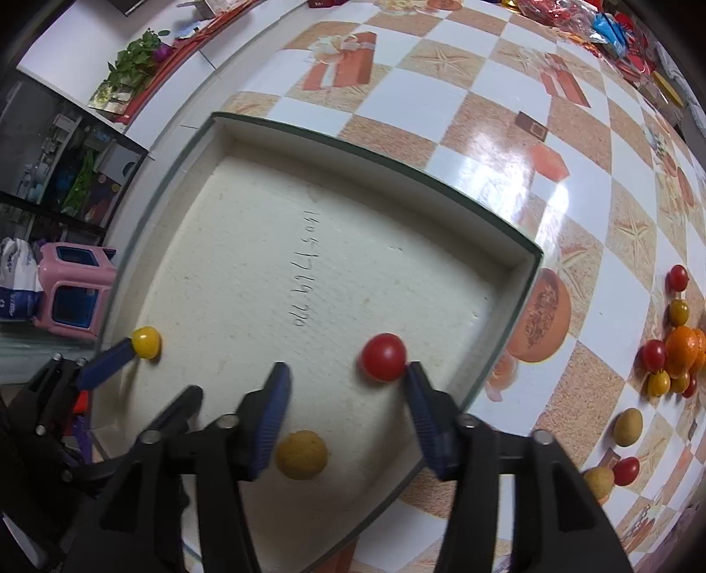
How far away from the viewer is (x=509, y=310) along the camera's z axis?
0.335 feet

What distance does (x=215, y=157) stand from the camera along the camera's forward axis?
6.31 inches

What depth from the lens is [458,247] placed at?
130 millimetres

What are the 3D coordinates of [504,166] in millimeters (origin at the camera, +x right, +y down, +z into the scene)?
(98, -83, 132)

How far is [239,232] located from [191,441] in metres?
0.12

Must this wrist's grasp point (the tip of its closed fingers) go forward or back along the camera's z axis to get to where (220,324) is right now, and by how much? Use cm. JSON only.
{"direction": "forward", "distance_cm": 2.1}

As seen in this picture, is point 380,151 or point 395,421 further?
point 380,151

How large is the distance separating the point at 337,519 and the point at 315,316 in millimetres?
128

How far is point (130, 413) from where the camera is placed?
165mm

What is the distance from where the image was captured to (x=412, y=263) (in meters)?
0.13

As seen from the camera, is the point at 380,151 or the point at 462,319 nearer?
the point at 462,319

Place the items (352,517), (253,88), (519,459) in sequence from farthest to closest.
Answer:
(253,88) > (352,517) > (519,459)

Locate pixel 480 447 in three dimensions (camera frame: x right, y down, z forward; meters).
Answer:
(0.038, 0.041, 0.062)

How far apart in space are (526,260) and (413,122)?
0.12 metres

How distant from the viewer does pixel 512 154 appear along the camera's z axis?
0.13 m

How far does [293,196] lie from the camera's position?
149mm

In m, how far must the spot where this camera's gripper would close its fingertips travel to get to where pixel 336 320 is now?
0.03

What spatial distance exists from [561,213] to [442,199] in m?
0.09

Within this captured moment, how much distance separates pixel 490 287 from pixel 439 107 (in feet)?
0.42

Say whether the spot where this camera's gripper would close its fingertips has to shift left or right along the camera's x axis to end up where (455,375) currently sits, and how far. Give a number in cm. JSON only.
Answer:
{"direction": "right", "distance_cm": 5.3}

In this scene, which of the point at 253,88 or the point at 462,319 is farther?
the point at 253,88

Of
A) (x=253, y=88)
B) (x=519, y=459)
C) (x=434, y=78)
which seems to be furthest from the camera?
(x=253, y=88)

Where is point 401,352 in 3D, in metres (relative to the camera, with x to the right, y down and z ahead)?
(0.025, 0.024, 0.121)

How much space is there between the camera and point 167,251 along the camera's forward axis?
0.17m

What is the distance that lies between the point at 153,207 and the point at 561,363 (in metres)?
0.27

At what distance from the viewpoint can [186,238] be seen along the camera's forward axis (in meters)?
0.16

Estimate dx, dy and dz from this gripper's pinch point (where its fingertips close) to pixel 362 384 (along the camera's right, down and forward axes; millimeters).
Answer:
(7, 6, 4)
